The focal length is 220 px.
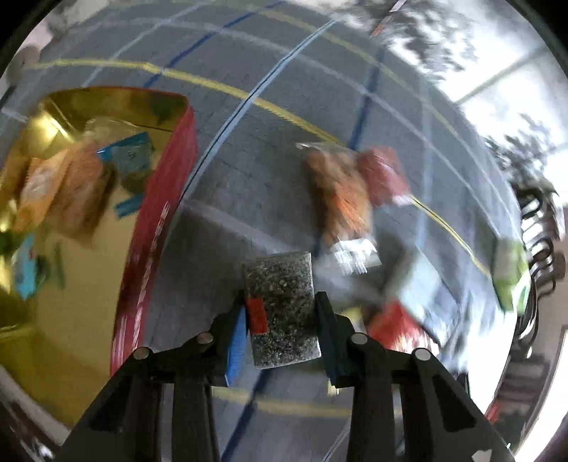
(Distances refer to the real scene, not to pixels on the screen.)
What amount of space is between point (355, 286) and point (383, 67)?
33.2 cm

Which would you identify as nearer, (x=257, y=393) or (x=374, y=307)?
(x=257, y=393)

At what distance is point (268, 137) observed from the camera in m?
0.161

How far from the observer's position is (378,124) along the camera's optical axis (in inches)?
7.83

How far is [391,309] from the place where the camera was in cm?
15.3

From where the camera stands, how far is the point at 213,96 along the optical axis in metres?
0.154

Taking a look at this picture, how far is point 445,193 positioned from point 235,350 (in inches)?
11.16

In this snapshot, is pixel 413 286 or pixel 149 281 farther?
pixel 413 286

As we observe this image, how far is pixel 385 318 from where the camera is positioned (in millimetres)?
151

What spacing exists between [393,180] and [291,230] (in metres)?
0.090

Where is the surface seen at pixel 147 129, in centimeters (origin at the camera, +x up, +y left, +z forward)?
(8.8, 10.8, 13.2)

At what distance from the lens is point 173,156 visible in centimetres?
9.6

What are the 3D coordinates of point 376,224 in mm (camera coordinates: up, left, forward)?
(14, -81, 176)

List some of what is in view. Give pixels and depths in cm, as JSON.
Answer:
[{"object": "dark speckled snack bar", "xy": [282, 309], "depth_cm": 11.0}, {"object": "orange snack bag", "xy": [340, 195], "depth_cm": 14.3}, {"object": "red packet", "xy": [384, 174], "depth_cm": 15.1}]

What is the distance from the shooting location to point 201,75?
0.154 m

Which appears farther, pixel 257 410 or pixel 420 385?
pixel 257 410

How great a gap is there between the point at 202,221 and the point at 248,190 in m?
0.039

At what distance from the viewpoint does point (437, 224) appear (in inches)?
7.94
